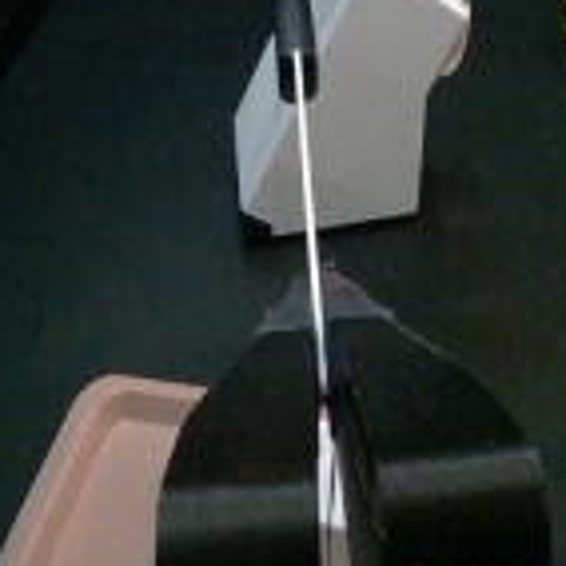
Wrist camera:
The segment joining the knife block at (344, 65) and the surface at (512, 308) has a length of 13.2 cm.
The segment joining the surface at (241, 61) and the surface at (177, 340) has a length of 21.1 cm.
The segment joining the surface at (165, 217) and the surface at (109, 488) has a length of 13.9 cm.
